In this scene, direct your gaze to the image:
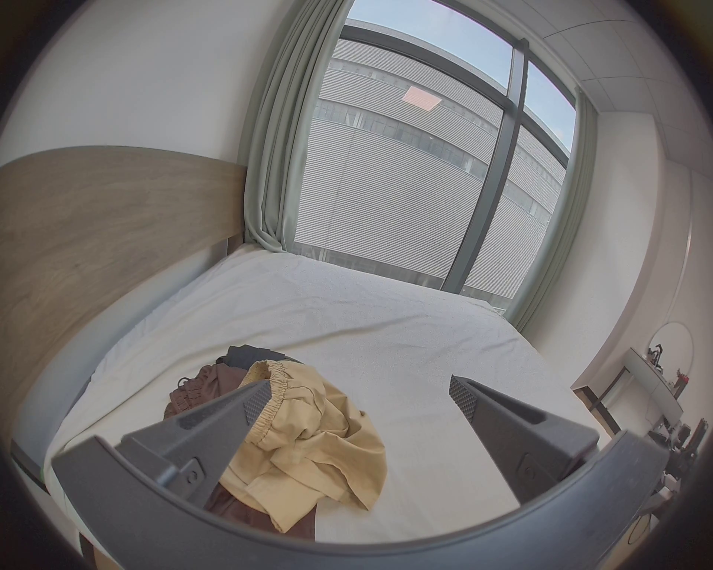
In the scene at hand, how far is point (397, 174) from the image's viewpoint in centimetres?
116.5

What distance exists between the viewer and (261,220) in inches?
39.56

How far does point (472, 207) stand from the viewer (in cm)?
131.5

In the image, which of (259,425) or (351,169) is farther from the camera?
(351,169)

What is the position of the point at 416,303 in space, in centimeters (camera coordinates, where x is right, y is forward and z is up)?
(34.4, 106.5, -10.6)

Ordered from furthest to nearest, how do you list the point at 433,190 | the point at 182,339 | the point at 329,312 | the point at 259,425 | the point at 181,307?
the point at 433,190, the point at 329,312, the point at 181,307, the point at 182,339, the point at 259,425

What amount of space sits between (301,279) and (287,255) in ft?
1.058

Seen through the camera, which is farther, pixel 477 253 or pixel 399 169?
pixel 477 253

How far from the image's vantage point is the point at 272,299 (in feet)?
2.308

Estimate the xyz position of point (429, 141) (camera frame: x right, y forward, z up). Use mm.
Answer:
(496, 1078, 978)

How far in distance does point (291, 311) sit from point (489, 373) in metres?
0.825

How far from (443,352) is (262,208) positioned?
3.831ft

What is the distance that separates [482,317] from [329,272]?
1069 millimetres

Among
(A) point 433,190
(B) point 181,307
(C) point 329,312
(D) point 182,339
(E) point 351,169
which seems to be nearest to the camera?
(D) point 182,339

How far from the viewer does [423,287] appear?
1367mm

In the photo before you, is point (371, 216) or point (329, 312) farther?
point (371, 216)

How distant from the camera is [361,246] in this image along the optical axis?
1360mm

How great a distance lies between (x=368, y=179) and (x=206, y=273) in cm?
107.8

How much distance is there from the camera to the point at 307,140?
0.916 meters

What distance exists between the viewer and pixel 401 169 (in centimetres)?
115.0

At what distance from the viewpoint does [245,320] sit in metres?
0.557

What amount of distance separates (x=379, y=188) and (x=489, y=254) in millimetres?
1027

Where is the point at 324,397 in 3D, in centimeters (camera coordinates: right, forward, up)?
(-5.8, 31.5, -20.2)
